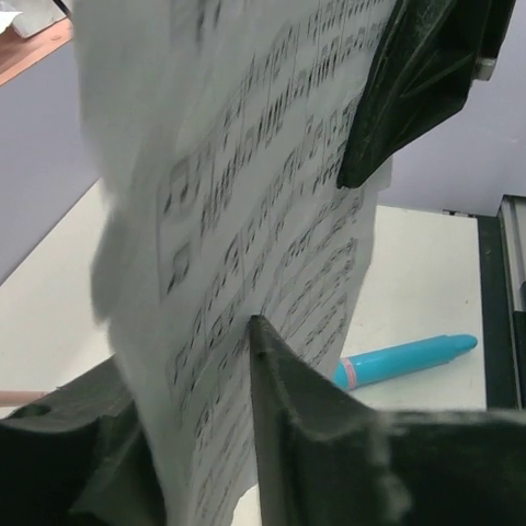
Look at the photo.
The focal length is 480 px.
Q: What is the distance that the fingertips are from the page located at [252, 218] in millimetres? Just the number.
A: 39
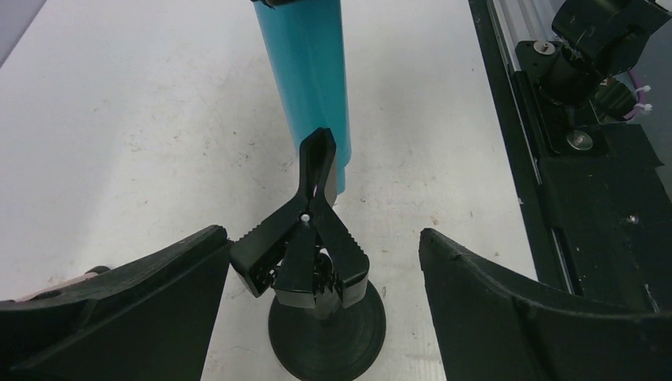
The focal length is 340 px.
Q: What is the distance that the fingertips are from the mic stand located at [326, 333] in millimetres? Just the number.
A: 200
